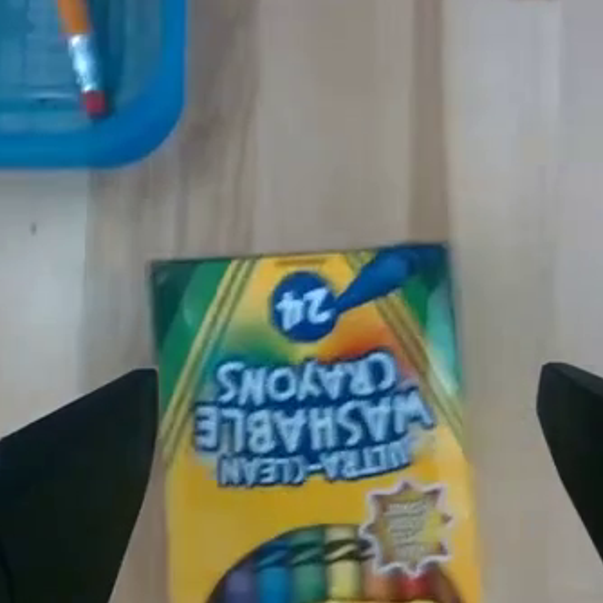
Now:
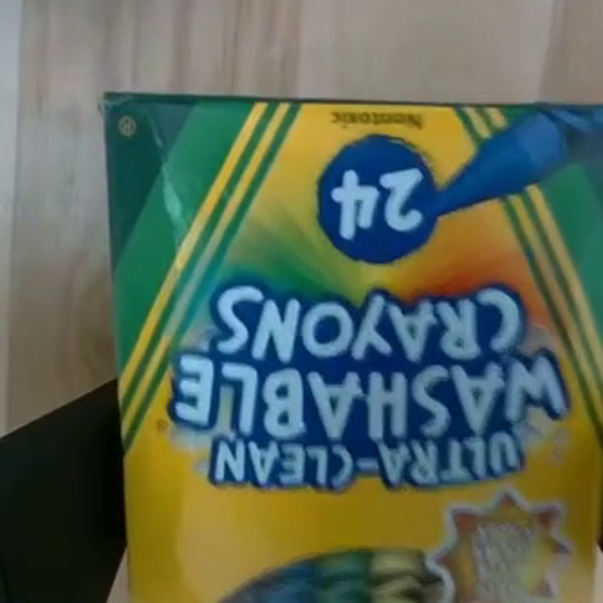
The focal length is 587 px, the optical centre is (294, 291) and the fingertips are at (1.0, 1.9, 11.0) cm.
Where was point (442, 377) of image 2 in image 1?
[353, 408]
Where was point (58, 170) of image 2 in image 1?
[112, 306]
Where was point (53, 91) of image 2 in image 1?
[105, 260]
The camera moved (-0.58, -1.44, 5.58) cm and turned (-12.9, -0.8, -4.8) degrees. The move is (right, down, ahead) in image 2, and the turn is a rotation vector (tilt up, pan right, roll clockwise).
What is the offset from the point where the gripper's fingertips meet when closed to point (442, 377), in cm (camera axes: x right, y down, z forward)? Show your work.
In image 1: (353, 408)
Lens distortion: small
Corrected for the turn = (353, 408) rotated by (12.9, 0.8, 4.8) degrees = (356, 279)
Parallax in y = 279 − 377 = -98 px
Pixels from centre = 279 − 291 = -12 px
Depth = (focal length × move down − pixels from centre × move ahead) ÷ parallax = (587 × (-1.44) − (-12) × 5.58) ÷ (-98) = (-845.28 − (-66.96)) ÷ (-98) = -778.32 ÷ (-98) = 7.9 cm
Right of the camera = (x − centre x) × depth ÷ focal length = (442 − 294) × 7.9 ÷ 587 = 2.0 cm
Down from the camera = (y − centre y) × depth ÷ focal length = (377 − 291) × 7.9 ÷ 587 = 1.2 cm
Offset = (right, down, depth) − fingertips = (2.0, 1.2, 7.9) − (1.0, 1.9, 11.0) = (1.0, -0.7, -3.1) cm
Would the fingertips close on that exact spot? maybe
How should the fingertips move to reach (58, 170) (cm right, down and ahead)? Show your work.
In image 1: (112, 306)
Lens distortion: small
Corrected for the turn = (112, 306) rotated by (12.9, 0.8, 4.8) degrees = (122, 157)
Parallax in x = 122 − 58 = 64 px
Pixels from centre = 122 − 294 = -172 px
Depth = (focal length × move right − pixels from centre × move ahead) ÷ parallax = (587 × (-0.58) − (-172) × 5.58) ÷ 64 = (-340.46 − (-959.76)) ÷ 64 = 619.3 ÷ 64 = 9.7 cm
Right of the camera = (x − centre x) × depth ÷ focal length = (58 − 294) × 9.7 ÷ 587 = -3.9 cm
Down from the camera = (y − centre y) × depth ÷ focal length = (170 − 291) × 9.7 ÷ 587 = -2.0 cm
Offset = (right, down, depth) − fingertips = (-3.9, -2.0, 9.7) − (1.0, 1.9, 11.0) = (-4.9, -3.9, -1.3) cm
Would the fingertips close on that exact spot? no
